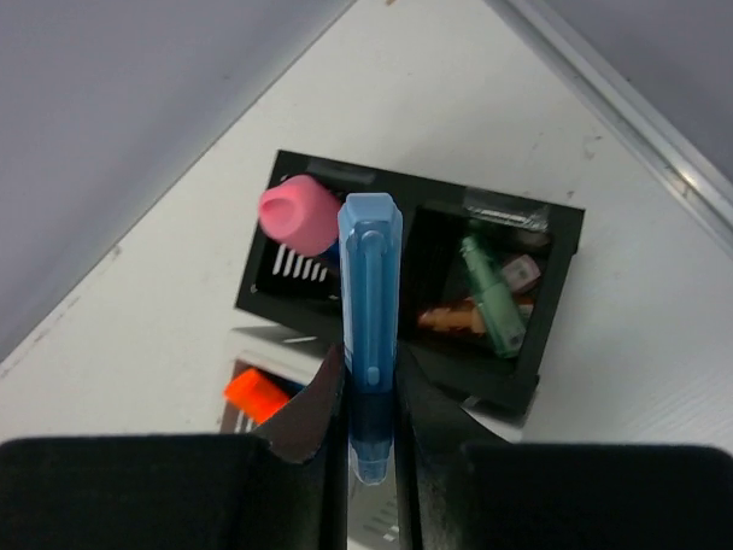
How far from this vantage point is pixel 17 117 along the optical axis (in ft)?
1.33

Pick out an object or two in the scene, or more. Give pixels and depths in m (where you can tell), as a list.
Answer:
- pink cylinder (297,211): 0.270 m
- black box (562,288)
- chunky blue highlighter (369,288): 0.103 m

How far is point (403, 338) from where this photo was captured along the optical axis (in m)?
0.27

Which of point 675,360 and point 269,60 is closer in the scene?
point 675,360

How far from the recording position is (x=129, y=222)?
1.762ft

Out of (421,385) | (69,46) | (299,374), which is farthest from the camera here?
(69,46)

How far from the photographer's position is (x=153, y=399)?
0.50m

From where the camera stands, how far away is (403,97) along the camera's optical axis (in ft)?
1.37

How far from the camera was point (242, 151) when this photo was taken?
18.94 inches

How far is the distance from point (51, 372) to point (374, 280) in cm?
60.3

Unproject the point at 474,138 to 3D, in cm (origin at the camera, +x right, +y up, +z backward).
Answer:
(8.9, 11.2, -39.0)

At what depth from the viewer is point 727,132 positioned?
308 millimetres

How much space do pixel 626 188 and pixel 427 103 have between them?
0.17 meters

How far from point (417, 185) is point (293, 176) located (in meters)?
0.08

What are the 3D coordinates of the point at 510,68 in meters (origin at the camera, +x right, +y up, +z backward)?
(0.117, 0.168, -0.385)

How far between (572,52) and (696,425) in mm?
302

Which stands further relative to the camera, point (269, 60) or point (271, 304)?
point (269, 60)

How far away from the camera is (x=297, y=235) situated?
275 millimetres
